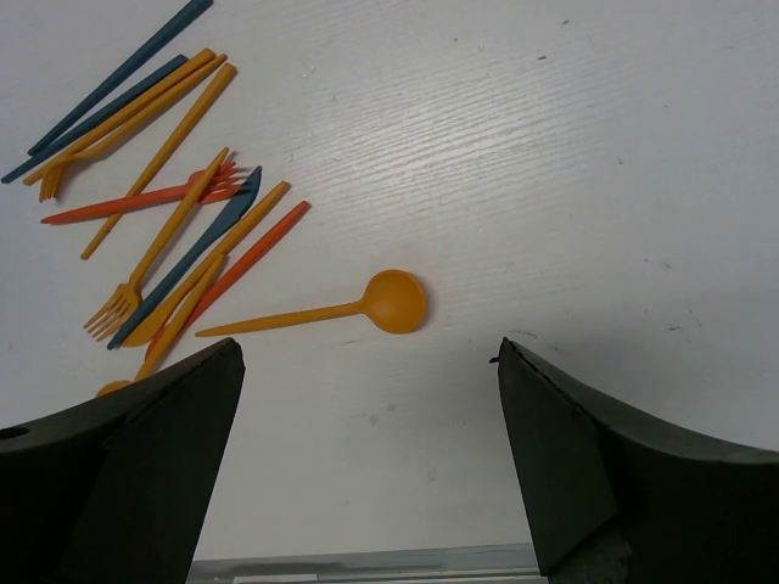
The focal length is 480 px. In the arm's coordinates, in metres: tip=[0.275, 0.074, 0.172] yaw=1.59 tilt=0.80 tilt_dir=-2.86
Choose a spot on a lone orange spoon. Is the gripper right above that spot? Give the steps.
Lone orange spoon: pixel (396, 301)
Going straight down, the gripper lands at: (443, 296)
Offset right in the image ~ -0.028 m
Offset up in the image ~ -0.002 m
Image right, in the arm's axes = (cos(yaw), sin(yaw)) = (cos(1.59), sin(1.59)) = (-0.019, 1.000)
Image up, in the arm's axes = (-sin(yaw), cos(yaw)) = (-1.000, -0.019)
Move = offset right * image right + offset up * image up = -0.028 * (-0.019, 1.000) + (-0.002) * (-1.000, -0.019) = (0.003, -0.028) m
New position = tip + move = (0.275, 0.074) + (0.003, -0.028) = (0.278, 0.046) m
Distance to move = sqrt(0.003**2 + (-0.028)**2) = 0.028 m
Lined up (within 0.02 m)? 0.028 >= 0.02, so no
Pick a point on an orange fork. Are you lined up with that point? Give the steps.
Orange fork: pixel (160, 243)
Going straight down, the gripper lands at: (443, 296)
Offset right in the image ~ -0.200 m
Offset up in the image ~ 0.031 m
Image right, in the arm's axes = (cos(yaw), sin(yaw)) = (cos(1.59), sin(1.59)) = (-0.019, 1.000)
Image up, in the arm's axes = (-sin(yaw), cos(yaw)) = (-1.000, -0.019)
Move = offset right * image right + offset up * image up = -0.200 * (-0.019, 1.000) + 0.031 * (-1.000, -0.019) = (-0.027, -0.201) m
New position = tip + move = (0.275, 0.074) + (-0.027, -0.201) = (0.248, -0.127) m
Distance to move = sqrt((-0.027)**2 + (-0.201)**2) = 0.203 m
Lined up (within 0.02 m)? 0.203 >= 0.02, so no
